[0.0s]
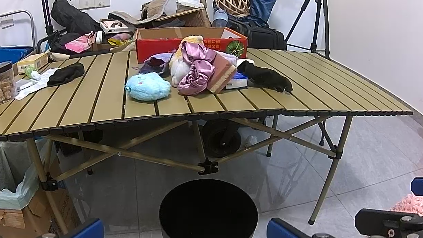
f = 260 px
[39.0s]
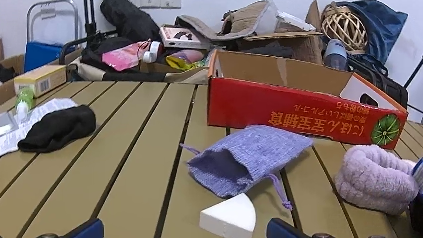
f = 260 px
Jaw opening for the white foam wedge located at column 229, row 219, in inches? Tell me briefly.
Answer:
Probably around 1.5in.
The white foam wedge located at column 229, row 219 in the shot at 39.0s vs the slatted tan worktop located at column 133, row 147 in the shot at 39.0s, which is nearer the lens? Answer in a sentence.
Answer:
That would be the white foam wedge.
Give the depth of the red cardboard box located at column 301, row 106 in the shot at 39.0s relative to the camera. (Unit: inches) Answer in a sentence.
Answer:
Its depth is about 12.6in.
